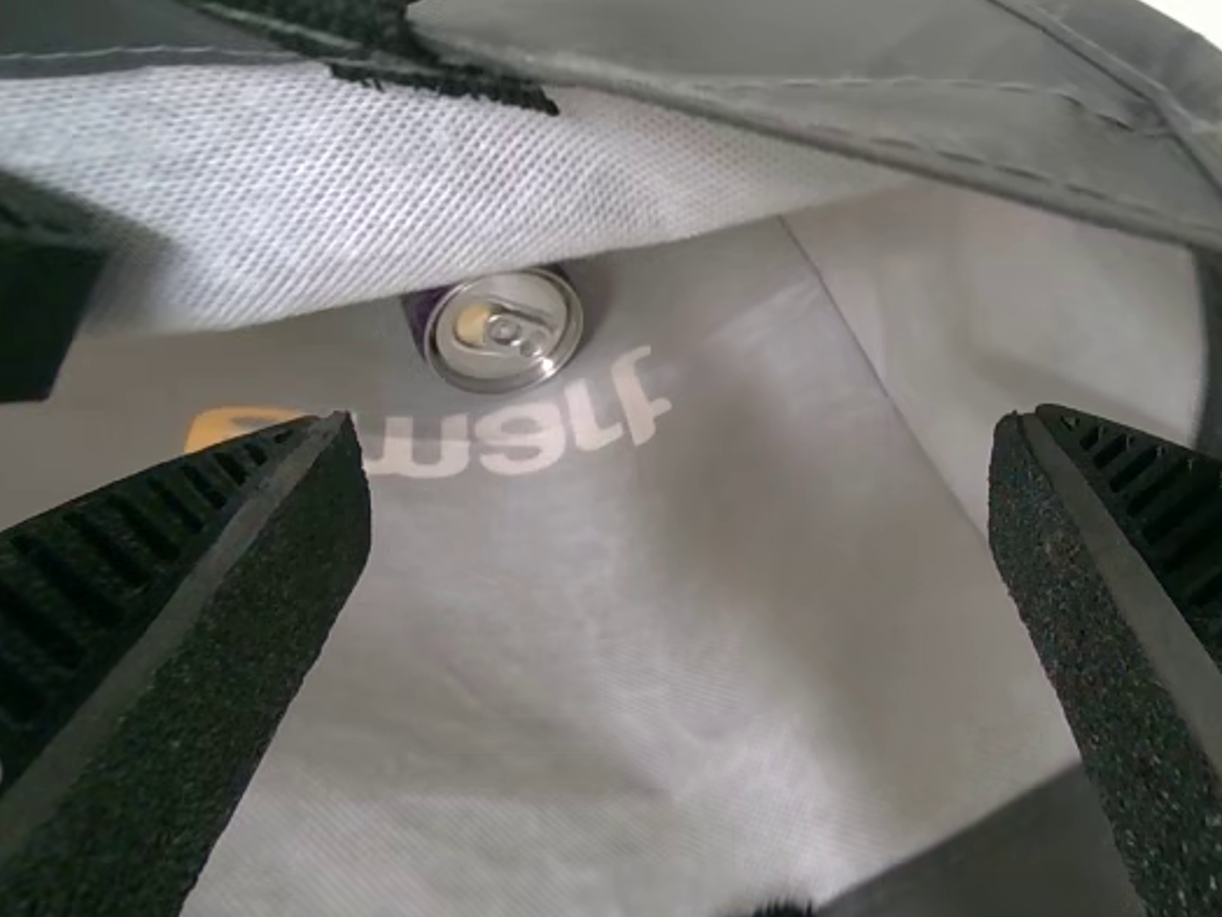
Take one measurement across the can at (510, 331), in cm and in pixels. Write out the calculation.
Real size ~ 5.6 cm
Edges: (420, 354), (581, 313)
Size in the image = sqrt((581 - 420)**2 + (354 - 313)**2) = 166 px
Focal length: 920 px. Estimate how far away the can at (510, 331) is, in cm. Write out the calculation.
Depth = focal length * real size / size in the image = 920 * 5.6 / 166 = 31.0 cm
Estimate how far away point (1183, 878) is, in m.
0.067
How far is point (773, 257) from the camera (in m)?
0.309
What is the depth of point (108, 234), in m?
0.115
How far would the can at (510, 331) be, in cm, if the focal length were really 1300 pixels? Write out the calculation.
Depth = focal length * real size / size in the image = 1300 * 5.6 / 166 = 43.9 cm
